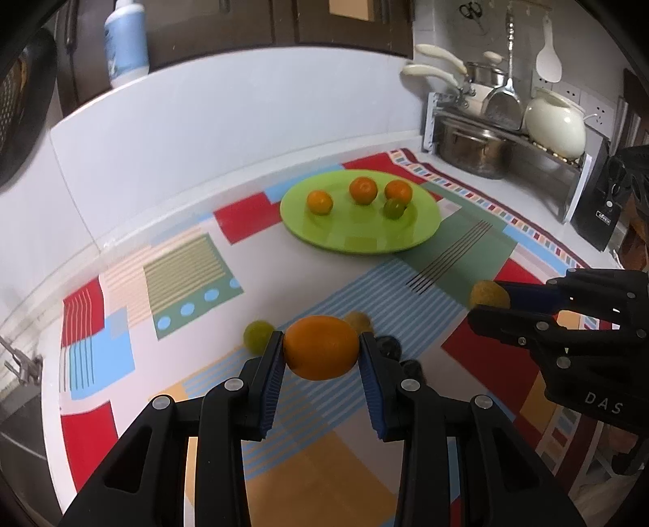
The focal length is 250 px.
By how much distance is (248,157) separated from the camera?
330mm

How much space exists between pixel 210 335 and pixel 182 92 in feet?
0.963

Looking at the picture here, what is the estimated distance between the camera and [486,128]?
36.3cm

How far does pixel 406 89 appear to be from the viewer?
1.349 ft

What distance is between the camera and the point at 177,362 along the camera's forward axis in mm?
186

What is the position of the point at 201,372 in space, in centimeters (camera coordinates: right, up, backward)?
(-10.0, -8.1, -18.0)

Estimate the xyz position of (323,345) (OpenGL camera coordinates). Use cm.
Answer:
(0.1, -2.9, -9.9)

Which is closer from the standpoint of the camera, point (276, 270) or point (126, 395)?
point (126, 395)

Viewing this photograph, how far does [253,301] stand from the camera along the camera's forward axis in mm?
232

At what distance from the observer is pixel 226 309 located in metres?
0.226

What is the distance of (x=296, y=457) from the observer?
134mm

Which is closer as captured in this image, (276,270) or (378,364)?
(378,364)

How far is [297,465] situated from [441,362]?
13.5 cm

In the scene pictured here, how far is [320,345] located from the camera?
9.9cm

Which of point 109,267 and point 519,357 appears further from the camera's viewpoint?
point 109,267

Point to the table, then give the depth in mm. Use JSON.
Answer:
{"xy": [263, 280], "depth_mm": 251}

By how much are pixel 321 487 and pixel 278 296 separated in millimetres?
170

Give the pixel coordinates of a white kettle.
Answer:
[556, 126]

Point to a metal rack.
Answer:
[525, 139]

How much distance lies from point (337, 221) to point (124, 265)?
299 mm
